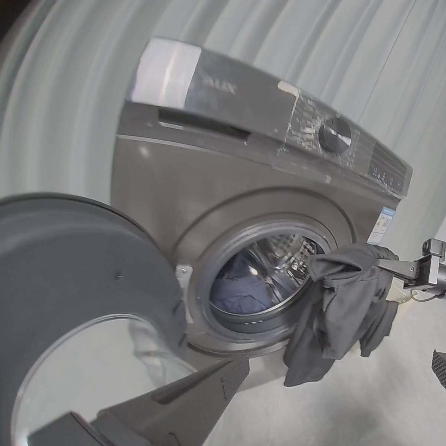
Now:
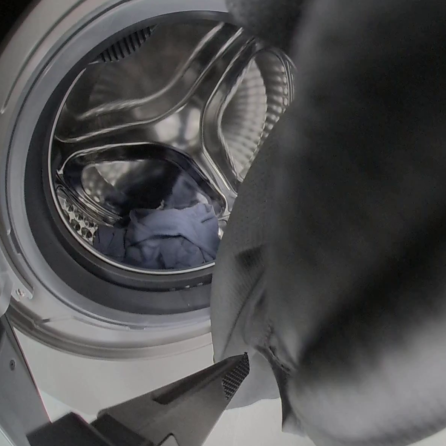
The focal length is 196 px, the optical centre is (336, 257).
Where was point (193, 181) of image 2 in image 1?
[247, 260]
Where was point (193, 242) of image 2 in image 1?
[255, 299]
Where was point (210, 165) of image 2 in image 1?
[258, 251]
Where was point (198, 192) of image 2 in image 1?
[250, 266]
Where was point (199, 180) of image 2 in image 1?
[251, 259]
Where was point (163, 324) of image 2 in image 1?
[246, 339]
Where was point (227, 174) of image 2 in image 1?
[268, 255]
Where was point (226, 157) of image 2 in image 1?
[267, 245]
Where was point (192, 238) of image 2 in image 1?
[255, 296]
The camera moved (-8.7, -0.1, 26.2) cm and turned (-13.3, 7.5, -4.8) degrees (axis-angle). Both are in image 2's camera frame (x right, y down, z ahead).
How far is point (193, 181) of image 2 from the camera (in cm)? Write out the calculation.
In image 1: (247, 260)
Lens distortion: too large to triangulate
Depth ≈ 37.4 cm
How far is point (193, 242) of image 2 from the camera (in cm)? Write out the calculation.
In image 1: (255, 299)
Lens distortion: too large to triangulate
Depth ≈ 27.9 cm
